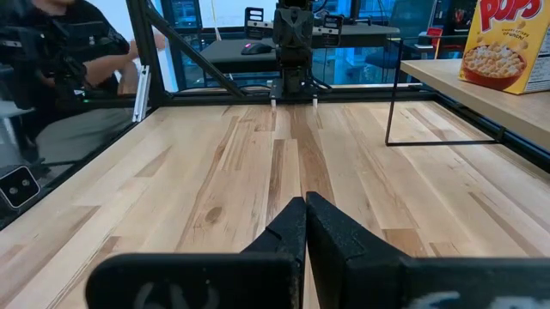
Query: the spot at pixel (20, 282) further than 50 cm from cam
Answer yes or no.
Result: no
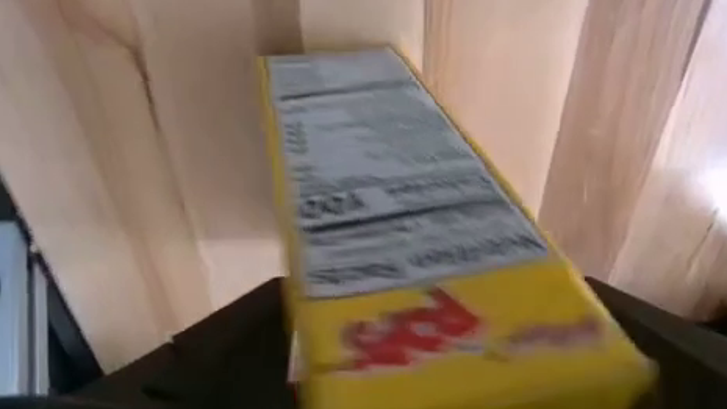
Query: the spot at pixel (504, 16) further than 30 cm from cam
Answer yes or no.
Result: no
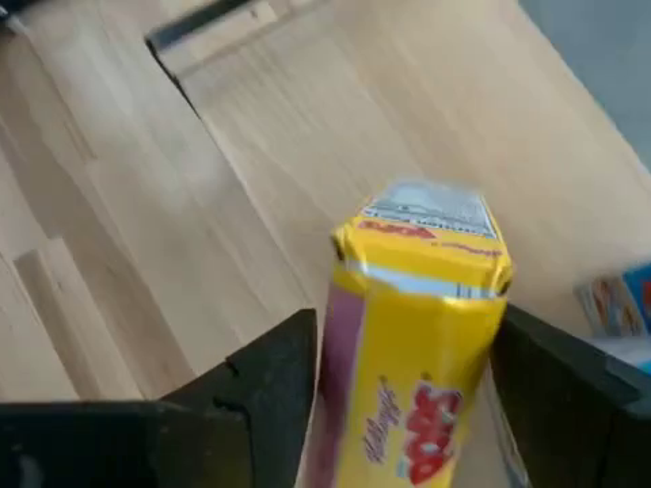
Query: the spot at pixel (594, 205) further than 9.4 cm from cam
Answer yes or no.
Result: yes
